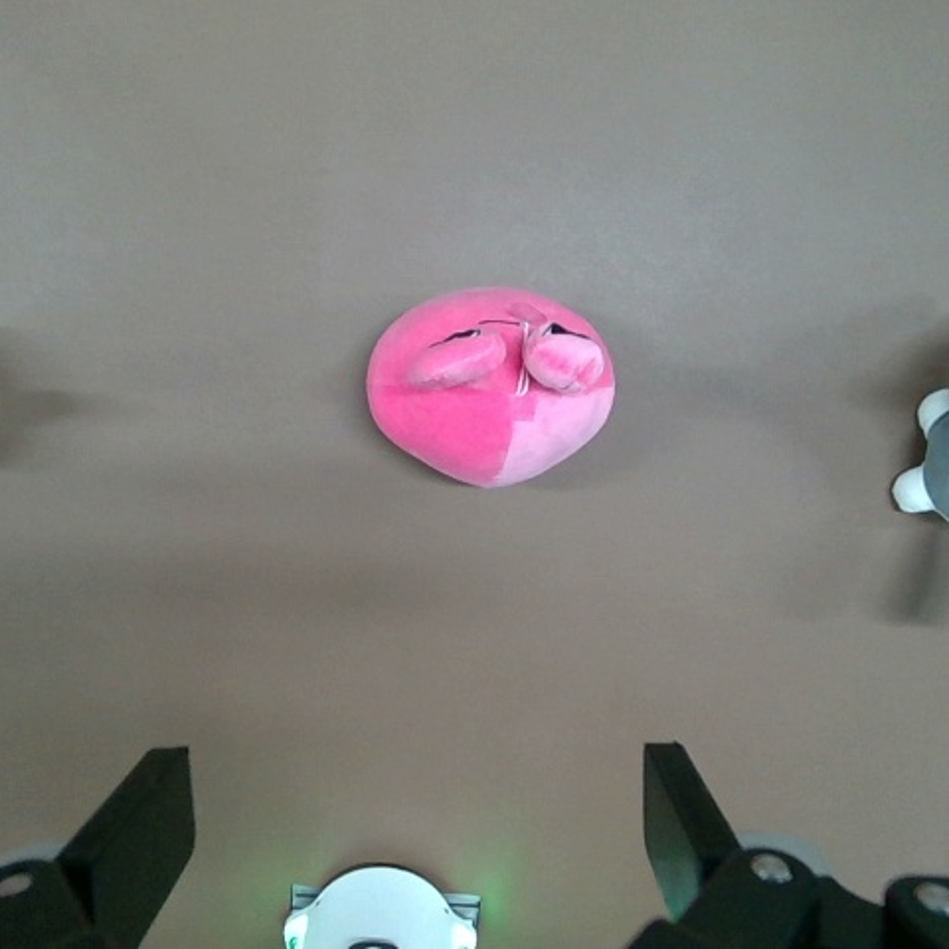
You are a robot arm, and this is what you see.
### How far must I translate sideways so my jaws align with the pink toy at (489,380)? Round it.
right: 0.03 m

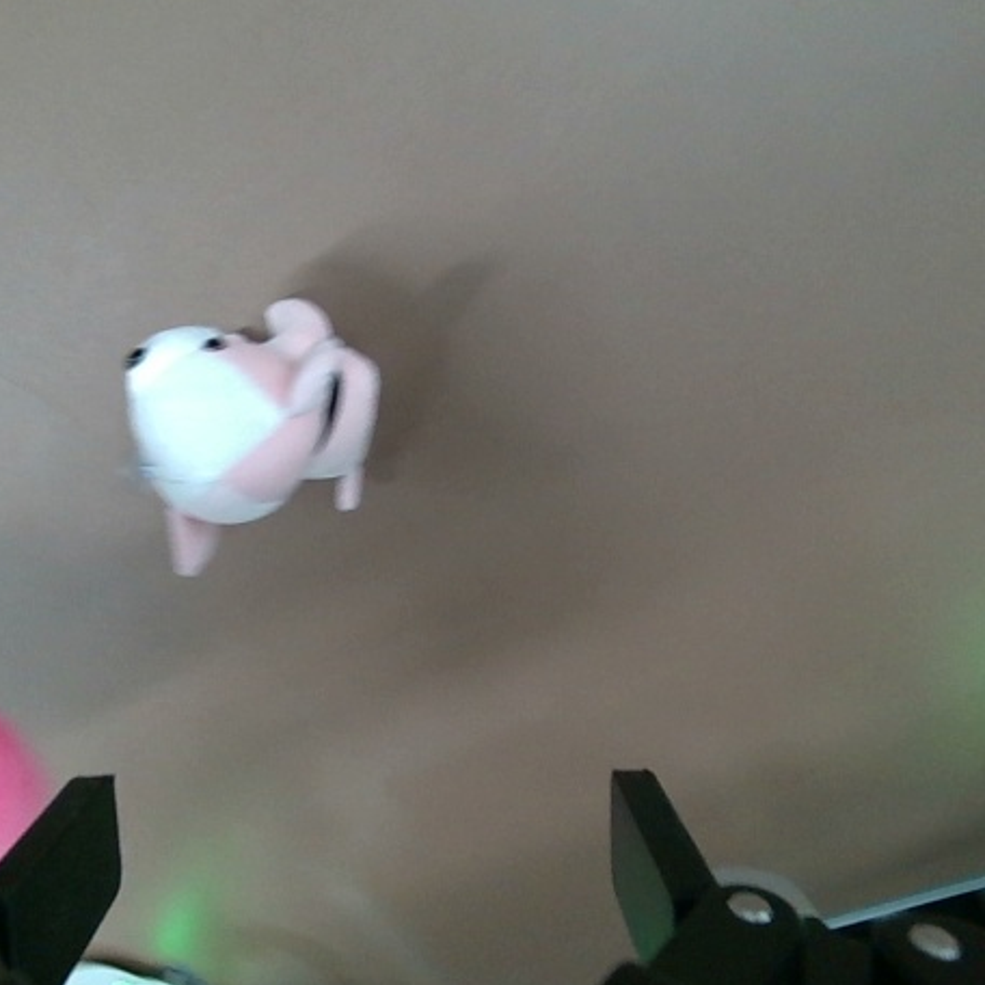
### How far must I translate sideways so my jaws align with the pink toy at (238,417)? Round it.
left: 0.08 m

